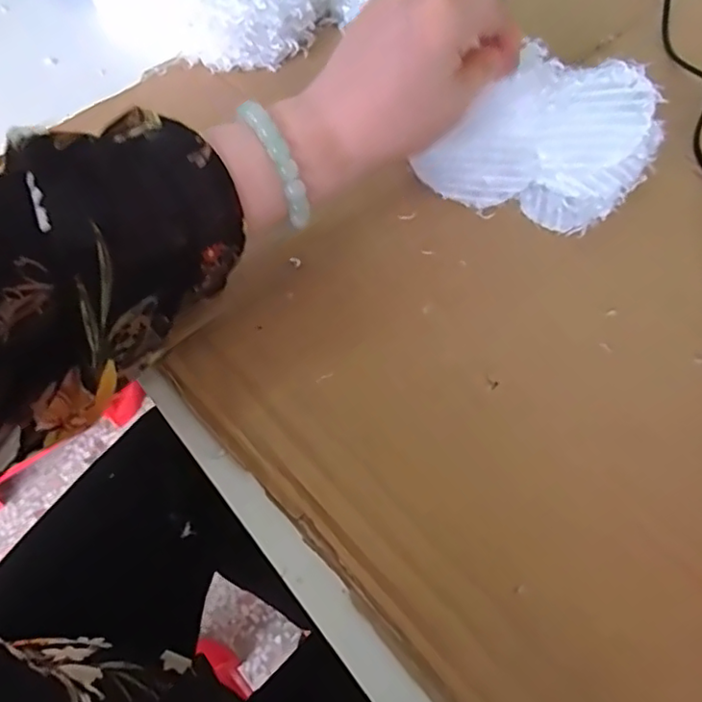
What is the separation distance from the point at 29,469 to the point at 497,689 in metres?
1.021

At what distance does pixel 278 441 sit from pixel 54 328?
0.110 m

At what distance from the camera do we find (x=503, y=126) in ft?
1.160

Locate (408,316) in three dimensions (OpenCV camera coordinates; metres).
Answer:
(0.031, -0.018, 0.326)

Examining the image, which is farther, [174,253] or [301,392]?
[301,392]

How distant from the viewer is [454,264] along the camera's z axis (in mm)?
346

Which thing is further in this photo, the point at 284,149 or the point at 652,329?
the point at 652,329

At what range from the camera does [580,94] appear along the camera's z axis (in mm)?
344

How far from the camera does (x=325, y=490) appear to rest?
0.915ft

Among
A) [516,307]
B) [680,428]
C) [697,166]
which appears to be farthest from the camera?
[697,166]

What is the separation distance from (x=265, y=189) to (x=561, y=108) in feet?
0.606

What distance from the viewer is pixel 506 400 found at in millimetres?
308

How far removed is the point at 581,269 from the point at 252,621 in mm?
855

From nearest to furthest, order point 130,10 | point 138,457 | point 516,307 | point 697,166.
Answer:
point 516,307, point 697,166, point 130,10, point 138,457

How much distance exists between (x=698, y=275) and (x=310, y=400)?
230 millimetres

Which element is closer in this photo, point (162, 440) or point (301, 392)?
point (301, 392)

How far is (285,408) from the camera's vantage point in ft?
0.981

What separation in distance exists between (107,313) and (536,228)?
24.3 cm

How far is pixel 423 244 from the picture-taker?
1.153 ft

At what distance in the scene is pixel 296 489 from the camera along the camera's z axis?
280 mm

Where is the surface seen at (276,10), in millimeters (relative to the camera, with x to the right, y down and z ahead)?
(-49, -225, 401)

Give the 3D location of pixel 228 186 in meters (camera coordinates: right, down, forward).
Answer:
(-0.055, -0.074, 0.273)

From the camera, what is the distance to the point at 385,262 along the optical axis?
34.2 centimetres
